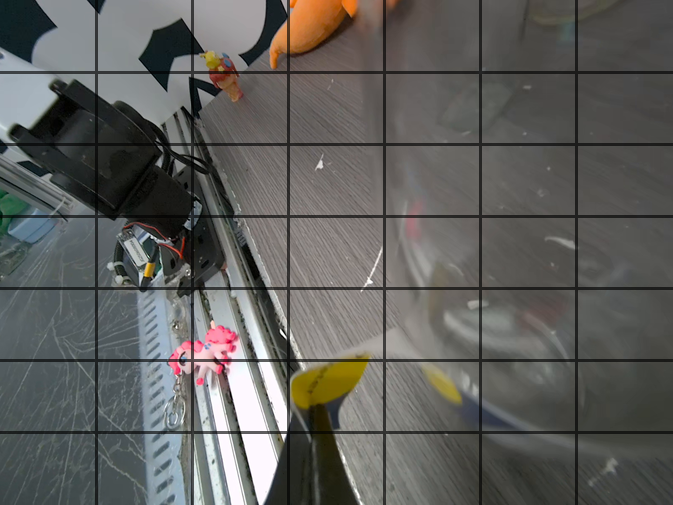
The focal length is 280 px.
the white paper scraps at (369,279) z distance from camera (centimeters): 20.9
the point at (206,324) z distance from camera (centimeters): 24.9
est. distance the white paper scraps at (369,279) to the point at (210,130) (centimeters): 36.2
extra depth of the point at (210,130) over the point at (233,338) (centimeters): 19.6
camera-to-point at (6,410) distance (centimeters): 30.5
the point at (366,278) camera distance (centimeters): 21.1
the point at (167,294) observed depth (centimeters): 27.2
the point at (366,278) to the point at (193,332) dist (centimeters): 16.3
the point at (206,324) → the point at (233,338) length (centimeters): 4.1
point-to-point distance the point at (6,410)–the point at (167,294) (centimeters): 26.9
